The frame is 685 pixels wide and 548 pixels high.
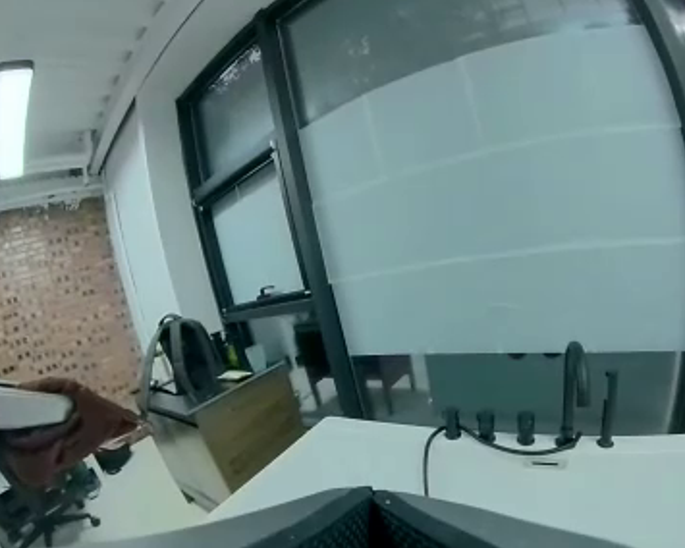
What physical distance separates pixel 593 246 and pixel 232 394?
1.354 metres

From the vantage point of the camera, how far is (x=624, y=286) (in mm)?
708

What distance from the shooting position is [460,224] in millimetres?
1028

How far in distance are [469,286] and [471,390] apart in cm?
47.1

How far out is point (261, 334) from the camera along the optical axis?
71.55 inches

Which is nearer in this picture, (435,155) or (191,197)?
(435,155)

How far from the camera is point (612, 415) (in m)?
0.435

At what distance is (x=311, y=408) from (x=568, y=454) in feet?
4.796

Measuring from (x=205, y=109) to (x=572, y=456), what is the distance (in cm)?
254.0

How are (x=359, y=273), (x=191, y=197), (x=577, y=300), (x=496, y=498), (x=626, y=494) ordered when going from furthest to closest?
(x=191, y=197) > (x=359, y=273) > (x=577, y=300) > (x=496, y=498) > (x=626, y=494)

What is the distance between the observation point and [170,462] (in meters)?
1.194

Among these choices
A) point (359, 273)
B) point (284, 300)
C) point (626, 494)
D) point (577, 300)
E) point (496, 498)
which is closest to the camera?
point (626, 494)

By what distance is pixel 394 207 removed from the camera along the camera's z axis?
117.4 centimetres

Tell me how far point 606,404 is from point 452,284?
0.684 m

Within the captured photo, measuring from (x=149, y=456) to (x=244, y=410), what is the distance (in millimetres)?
1733

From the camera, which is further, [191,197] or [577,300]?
[191,197]

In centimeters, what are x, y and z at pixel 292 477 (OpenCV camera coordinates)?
(-16.6, 58.5, 72.0)

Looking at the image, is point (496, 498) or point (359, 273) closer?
point (496, 498)

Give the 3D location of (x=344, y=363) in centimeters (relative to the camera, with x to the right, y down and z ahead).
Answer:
(0.4, 44.6, 141.1)

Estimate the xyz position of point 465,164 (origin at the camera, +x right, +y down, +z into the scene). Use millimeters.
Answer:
(426, -406, 993)

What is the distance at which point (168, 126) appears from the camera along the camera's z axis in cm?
189.7

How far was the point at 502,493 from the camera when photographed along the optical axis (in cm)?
52.4

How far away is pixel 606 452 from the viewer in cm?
41.3
